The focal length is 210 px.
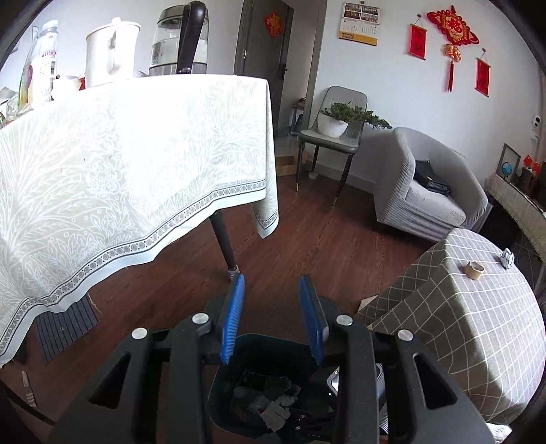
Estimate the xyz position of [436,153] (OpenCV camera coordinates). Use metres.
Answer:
(1.246, -0.549, 1.137)

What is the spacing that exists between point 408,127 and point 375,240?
938mm

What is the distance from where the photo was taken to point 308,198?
1466 millimetres

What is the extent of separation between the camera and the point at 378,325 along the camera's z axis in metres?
0.350

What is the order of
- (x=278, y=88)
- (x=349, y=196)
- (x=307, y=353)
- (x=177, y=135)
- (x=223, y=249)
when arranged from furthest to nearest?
(x=278, y=88) → (x=349, y=196) → (x=223, y=249) → (x=307, y=353) → (x=177, y=135)

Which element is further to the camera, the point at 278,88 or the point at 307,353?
the point at 278,88

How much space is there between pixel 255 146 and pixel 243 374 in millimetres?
615

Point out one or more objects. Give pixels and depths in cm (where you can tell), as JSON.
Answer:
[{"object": "white-clothed desk", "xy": [130, 154], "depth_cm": 21.8}, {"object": "grey checked desk", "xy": [471, 307]}]

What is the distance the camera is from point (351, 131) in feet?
4.566

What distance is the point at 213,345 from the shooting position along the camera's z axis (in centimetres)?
6.7

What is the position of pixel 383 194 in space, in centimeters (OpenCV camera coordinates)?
(68.0, -19.4, 112.8)

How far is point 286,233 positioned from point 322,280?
0.345m

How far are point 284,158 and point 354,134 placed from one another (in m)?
0.668

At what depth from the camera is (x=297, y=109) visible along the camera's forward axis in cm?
271.2

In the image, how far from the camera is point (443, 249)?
30.4 centimetres

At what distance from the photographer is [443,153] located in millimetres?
1096

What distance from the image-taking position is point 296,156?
1.803 metres

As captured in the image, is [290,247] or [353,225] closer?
[290,247]
